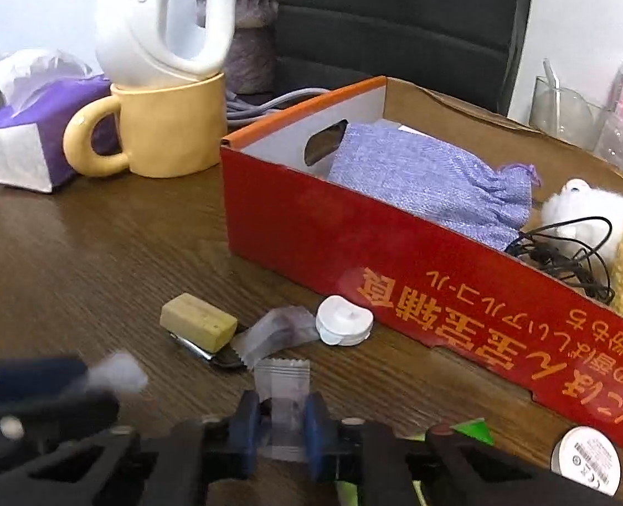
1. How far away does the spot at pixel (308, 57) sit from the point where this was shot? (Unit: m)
Approximately 0.414 m
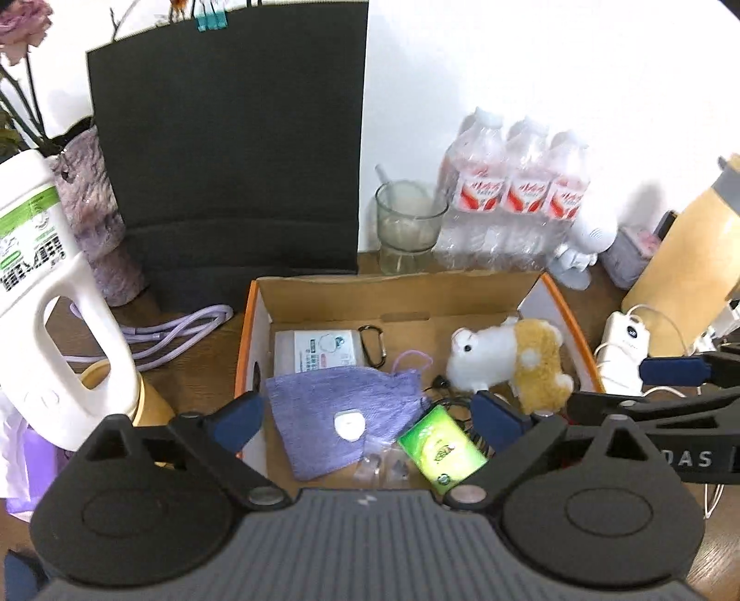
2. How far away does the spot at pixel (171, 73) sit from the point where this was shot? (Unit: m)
Approximately 0.193 m
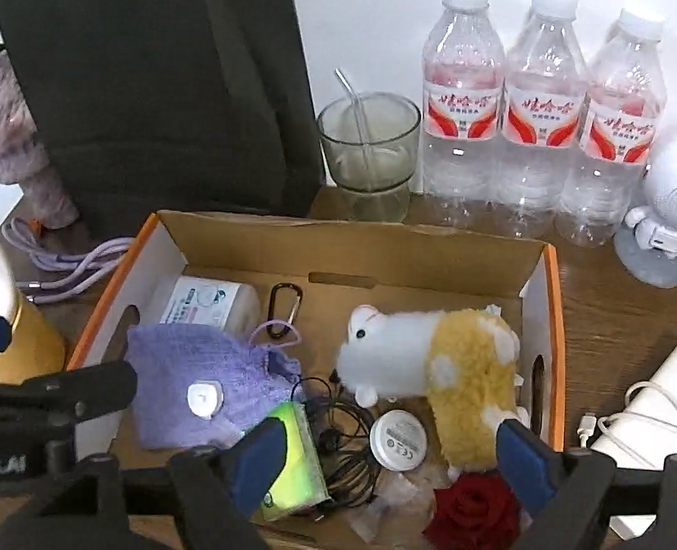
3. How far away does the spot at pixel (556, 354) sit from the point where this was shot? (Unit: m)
Approximately 0.259 m
